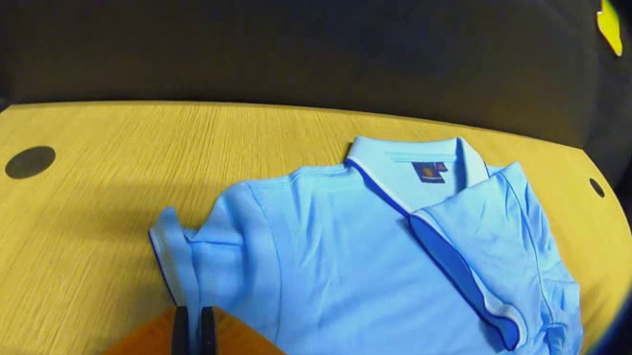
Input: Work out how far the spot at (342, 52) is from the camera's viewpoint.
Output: 27.2 cm.
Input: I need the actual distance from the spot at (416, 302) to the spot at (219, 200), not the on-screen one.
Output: 15.7 cm.
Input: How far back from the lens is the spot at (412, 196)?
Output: 25.5 cm.
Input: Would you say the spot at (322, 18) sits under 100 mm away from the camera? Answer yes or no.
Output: No.
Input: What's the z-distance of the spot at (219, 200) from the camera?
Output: 20.6 cm.
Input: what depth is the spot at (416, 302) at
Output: 17.8 cm.
